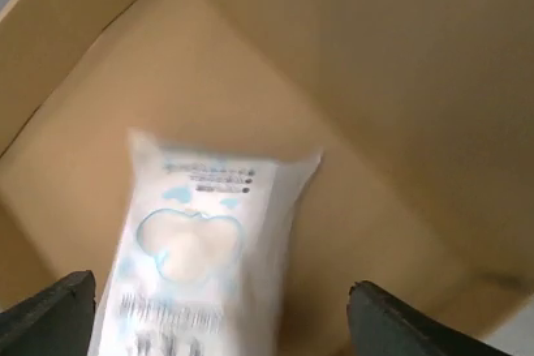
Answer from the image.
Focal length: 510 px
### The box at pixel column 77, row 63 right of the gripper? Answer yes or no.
no

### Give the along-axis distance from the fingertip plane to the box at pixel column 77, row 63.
~20.2 cm

